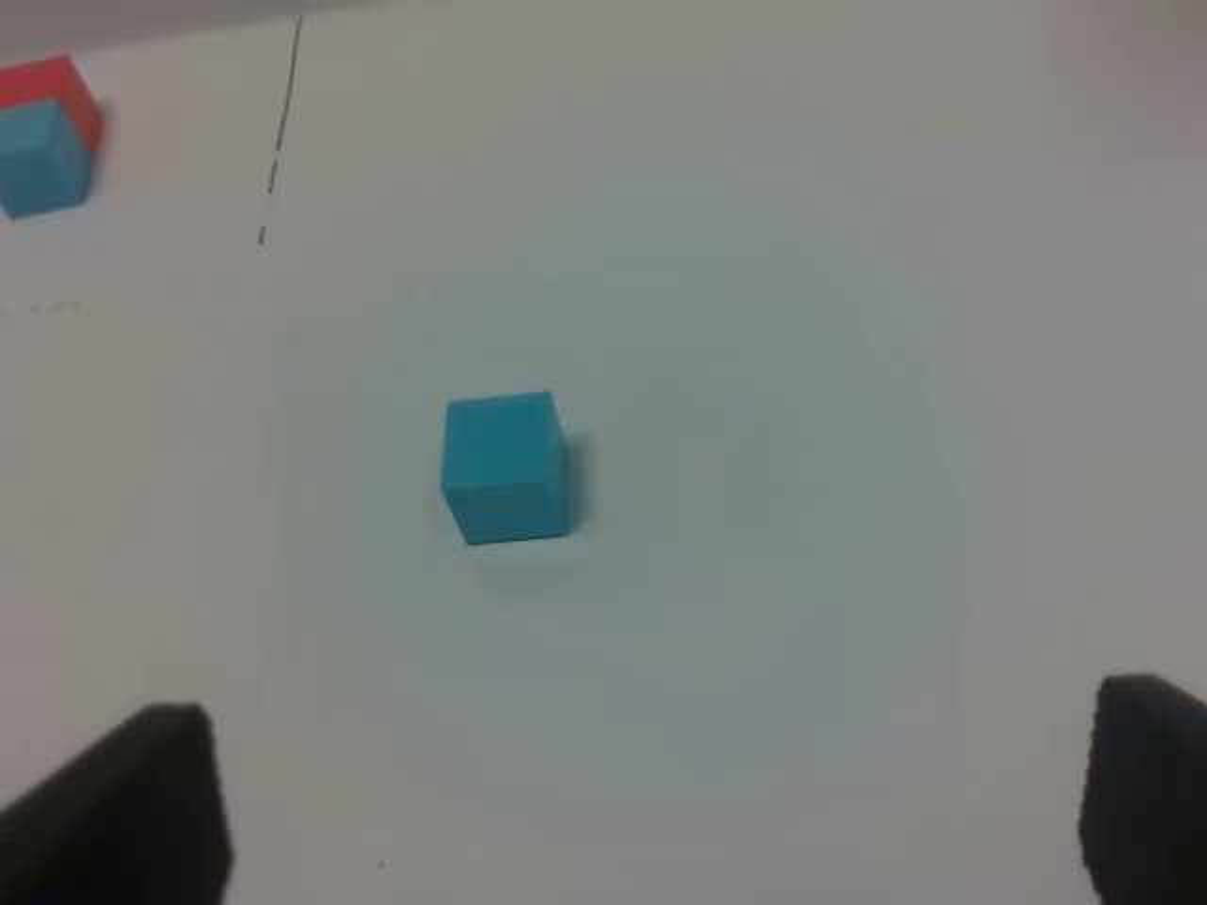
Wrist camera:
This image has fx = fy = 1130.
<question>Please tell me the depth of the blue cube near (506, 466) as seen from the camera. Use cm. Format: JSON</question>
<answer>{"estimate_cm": 40}</answer>
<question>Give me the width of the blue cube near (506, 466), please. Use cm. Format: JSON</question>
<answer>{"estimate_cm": 5}</answer>
